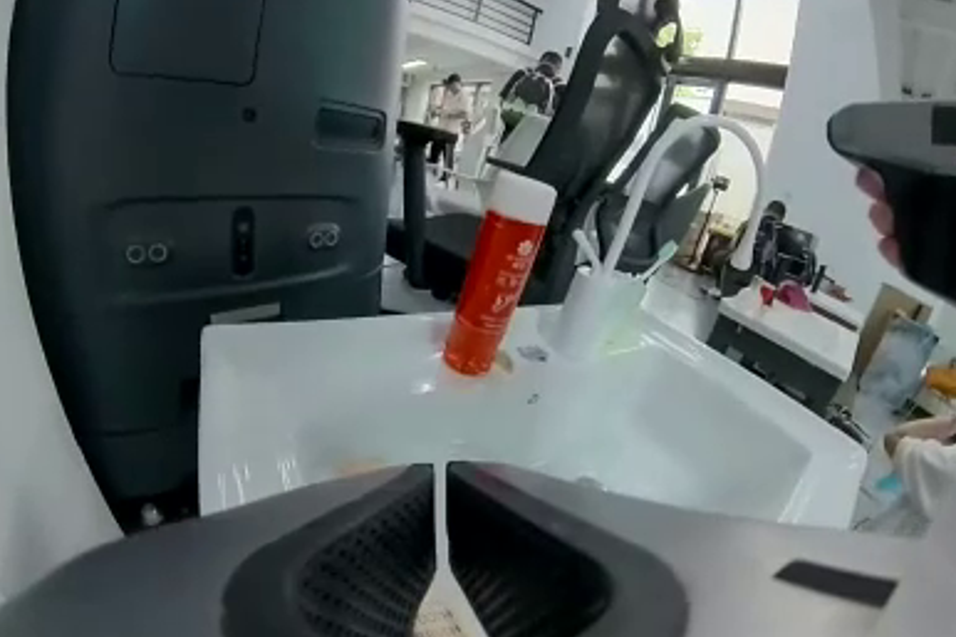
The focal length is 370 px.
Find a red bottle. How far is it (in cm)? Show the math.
Pixel: (501, 283)
Edges: (469, 267), (526, 284)
Apparent size = sqrt((526 - 469)^2 + (284 - 267)^2) = 59 px
True size ≈ 5.7 cm
Depth = focal length * true size / apparent size = 370 * 5.7 / 59 = 35.7 cm
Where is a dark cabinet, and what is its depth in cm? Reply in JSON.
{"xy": [226, 120], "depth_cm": 36.8}
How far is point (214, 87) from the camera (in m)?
0.343
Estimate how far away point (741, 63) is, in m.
3.315
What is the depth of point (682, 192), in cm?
131.2
